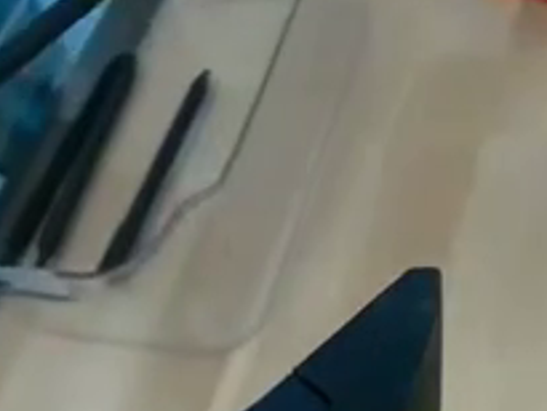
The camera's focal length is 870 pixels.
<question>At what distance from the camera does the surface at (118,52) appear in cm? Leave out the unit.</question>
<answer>56.6</answer>
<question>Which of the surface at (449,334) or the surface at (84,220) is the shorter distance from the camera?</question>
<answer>surface at (449,334)</answer>
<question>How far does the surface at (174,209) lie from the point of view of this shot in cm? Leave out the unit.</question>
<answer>48.6</answer>
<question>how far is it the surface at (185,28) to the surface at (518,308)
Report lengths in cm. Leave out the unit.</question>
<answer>29.6</answer>
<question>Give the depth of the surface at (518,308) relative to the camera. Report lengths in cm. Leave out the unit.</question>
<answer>37.9</answer>
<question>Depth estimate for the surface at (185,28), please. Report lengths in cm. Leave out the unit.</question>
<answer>56.6</answer>
